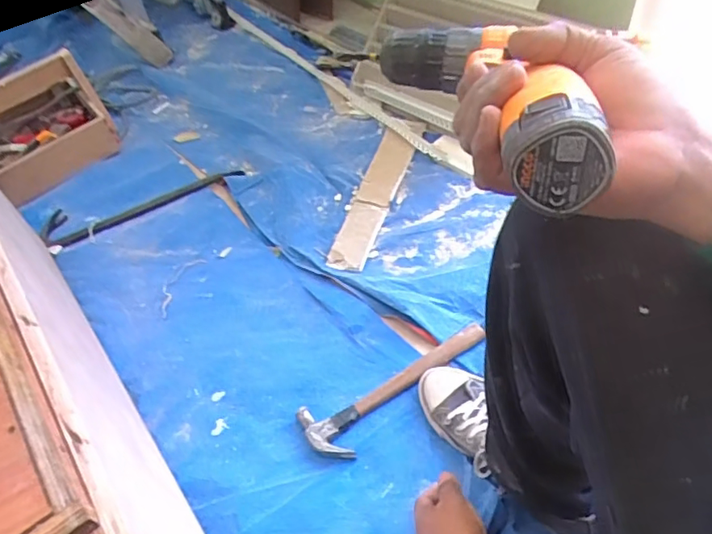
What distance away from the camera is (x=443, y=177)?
1105 mm

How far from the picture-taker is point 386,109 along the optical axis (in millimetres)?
1241

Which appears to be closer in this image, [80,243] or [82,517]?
[82,517]

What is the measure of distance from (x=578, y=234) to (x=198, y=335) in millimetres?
747

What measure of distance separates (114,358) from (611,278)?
83.7cm

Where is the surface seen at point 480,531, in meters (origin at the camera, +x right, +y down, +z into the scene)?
(0.117, 0.248, 0.517)

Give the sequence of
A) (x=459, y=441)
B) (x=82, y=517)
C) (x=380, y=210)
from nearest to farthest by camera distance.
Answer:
(x=82, y=517) < (x=459, y=441) < (x=380, y=210)

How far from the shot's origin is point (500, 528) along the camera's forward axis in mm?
664

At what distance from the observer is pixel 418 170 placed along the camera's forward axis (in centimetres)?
113.2

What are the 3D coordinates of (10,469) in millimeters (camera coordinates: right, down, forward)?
(-292, 171, 466)

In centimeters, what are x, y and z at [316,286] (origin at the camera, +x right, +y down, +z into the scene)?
(-6.9, 3.5, 97.5)

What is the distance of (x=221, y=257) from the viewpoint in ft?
3.45

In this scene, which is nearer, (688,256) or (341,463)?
(688,256)

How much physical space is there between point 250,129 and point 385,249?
0.47 meters

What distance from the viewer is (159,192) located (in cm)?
119.6

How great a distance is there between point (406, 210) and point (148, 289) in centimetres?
51.1

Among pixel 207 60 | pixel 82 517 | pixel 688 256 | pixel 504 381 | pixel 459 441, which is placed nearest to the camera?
pixel 688 256

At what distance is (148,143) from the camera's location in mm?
1310

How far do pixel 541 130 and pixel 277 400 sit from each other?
684 mm

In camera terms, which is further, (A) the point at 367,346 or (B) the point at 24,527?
(A) the point at 367,346

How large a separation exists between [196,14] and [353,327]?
1.21m

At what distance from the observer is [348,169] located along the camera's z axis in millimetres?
1163

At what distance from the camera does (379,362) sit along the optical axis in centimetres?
87.7
